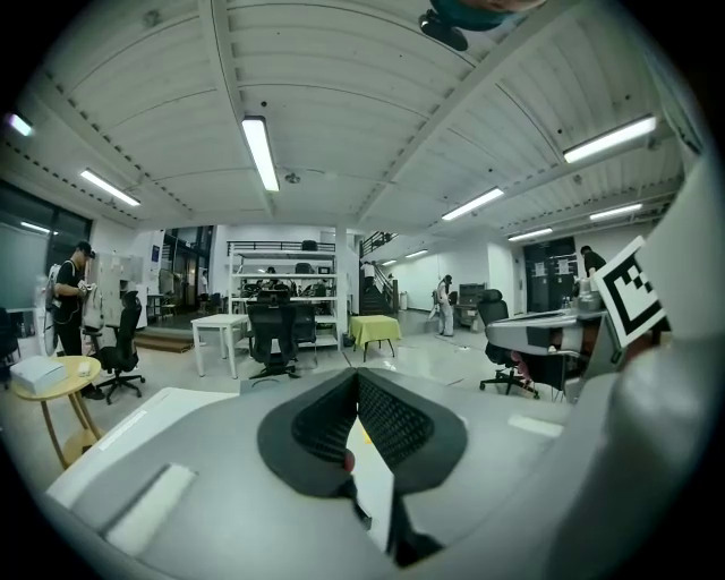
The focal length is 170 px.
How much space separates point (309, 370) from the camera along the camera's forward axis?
7.232ft

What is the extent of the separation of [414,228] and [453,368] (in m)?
3.486

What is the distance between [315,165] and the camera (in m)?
2.074

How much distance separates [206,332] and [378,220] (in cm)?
493.5

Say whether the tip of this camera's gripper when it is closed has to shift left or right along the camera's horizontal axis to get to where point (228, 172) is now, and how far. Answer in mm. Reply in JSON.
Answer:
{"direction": "left", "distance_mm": 1909}

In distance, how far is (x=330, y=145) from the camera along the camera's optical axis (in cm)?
170.8

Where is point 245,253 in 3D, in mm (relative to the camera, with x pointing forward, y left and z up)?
(2684, 1978, 587)

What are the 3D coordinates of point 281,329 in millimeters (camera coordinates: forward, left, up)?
(1674, 790, -450)

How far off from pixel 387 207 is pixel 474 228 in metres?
2.752

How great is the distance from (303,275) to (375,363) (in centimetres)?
188.3

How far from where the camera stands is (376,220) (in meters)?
3.958

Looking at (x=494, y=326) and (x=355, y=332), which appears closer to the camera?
(x=494, y=326)

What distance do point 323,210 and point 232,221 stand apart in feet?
6.591

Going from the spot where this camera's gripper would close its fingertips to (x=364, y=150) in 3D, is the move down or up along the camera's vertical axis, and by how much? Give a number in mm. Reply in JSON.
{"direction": "up", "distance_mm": 1763}

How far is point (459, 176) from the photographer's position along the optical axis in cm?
214.3

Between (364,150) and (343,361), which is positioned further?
(343,361)

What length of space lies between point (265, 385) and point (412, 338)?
3843 millimetres

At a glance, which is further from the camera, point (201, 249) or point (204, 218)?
point (201, 249)

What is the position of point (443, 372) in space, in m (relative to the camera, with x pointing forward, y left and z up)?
(2.080, -1.203, -1.199)

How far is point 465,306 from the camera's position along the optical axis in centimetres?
430.2

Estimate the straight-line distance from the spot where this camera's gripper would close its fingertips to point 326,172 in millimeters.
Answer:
2365

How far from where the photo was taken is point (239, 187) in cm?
229.3

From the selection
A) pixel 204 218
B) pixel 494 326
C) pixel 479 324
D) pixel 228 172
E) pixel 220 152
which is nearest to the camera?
pixel 494 326

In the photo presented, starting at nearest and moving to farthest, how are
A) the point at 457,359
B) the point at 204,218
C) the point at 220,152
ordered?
1. the point at 220,152
2. the point at 457,359
3. the point at 204,218

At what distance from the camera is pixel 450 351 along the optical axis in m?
2.800

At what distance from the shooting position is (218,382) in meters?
1.592

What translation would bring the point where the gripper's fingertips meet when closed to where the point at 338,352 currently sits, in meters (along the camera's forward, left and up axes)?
(2.833, 0.349, -1.149)
